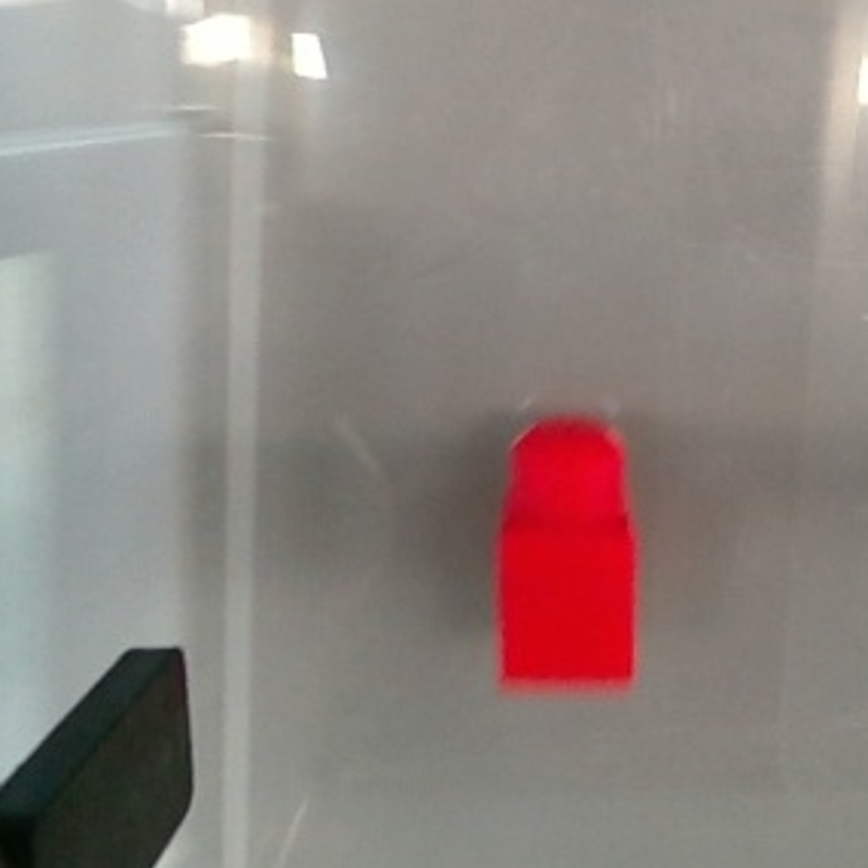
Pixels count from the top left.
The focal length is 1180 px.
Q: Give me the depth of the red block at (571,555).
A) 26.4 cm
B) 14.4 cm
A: A) 26.4 cm
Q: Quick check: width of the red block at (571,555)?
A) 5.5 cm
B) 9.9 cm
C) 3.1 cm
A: C) 3.1 cm
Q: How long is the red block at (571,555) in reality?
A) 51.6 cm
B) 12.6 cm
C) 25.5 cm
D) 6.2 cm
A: D) 6.2 cm
